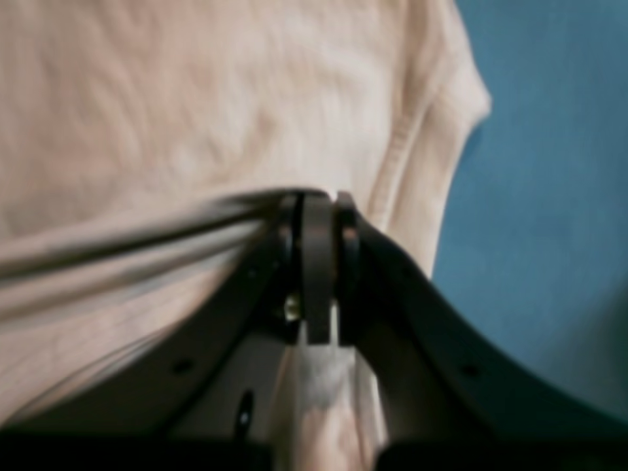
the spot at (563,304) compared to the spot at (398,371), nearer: The spot at (398,371)
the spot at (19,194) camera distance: 154 millimeters
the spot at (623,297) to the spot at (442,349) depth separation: 60 millimeters
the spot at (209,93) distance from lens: 147 millimeters
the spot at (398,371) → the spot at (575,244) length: 95 millimeters
